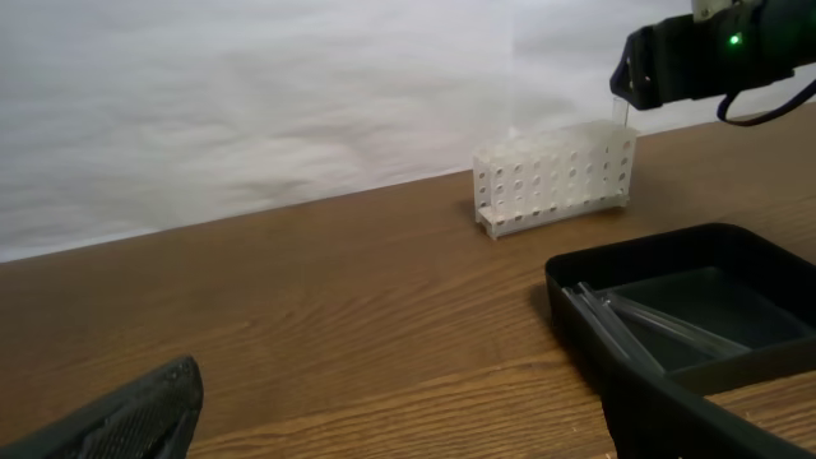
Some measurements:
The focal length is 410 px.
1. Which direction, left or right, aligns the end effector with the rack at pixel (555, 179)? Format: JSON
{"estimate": "right"}
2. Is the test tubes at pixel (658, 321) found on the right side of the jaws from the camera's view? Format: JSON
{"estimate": true}
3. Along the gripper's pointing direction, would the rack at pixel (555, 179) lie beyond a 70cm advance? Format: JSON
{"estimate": false}
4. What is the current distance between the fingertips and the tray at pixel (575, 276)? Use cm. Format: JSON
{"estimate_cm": 30.7}
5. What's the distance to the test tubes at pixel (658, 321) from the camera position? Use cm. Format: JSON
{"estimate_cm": 33.0}
